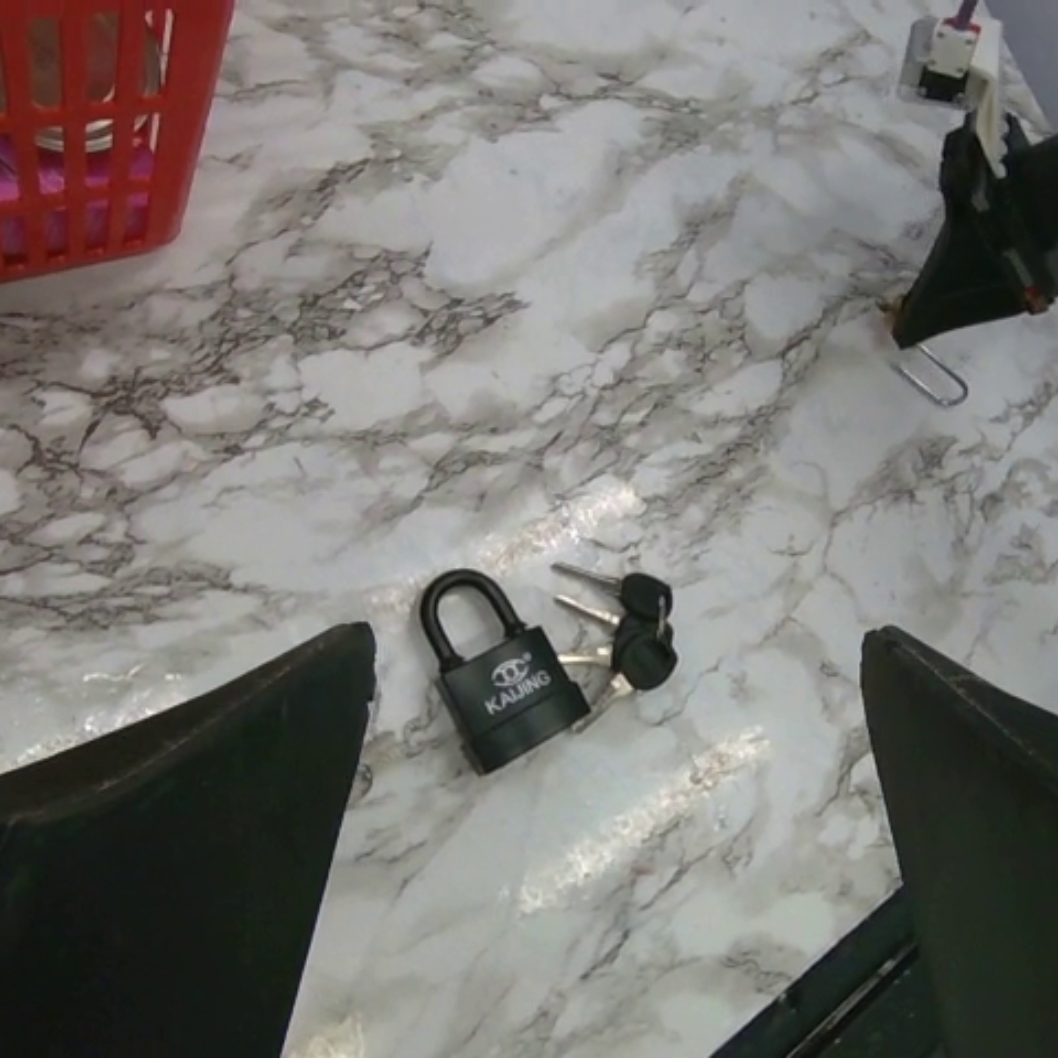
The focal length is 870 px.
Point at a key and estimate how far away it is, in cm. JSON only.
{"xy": [642, 594], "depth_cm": 43.7}
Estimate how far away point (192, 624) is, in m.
0.35
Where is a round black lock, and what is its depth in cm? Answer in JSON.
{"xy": [510, 695], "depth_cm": 37.7}
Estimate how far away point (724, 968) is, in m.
0.42
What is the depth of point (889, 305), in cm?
59.3
